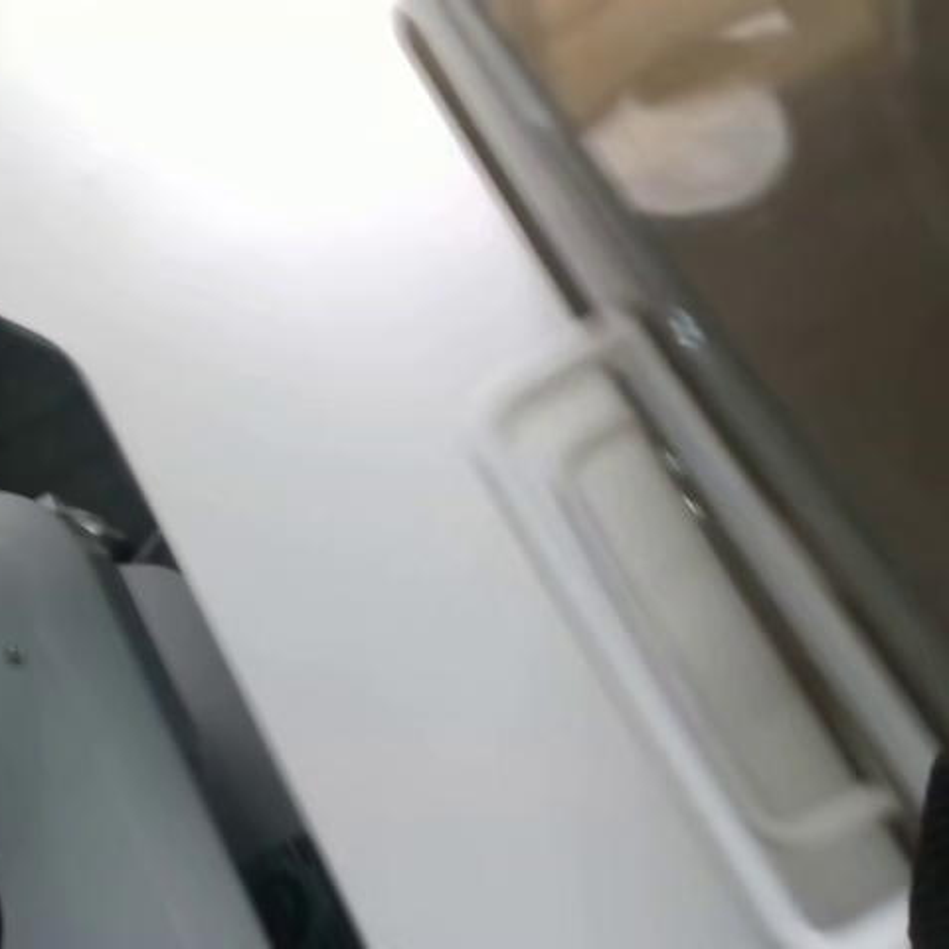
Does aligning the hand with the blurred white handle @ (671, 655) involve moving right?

yes

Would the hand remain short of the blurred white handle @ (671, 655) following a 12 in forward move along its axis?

no

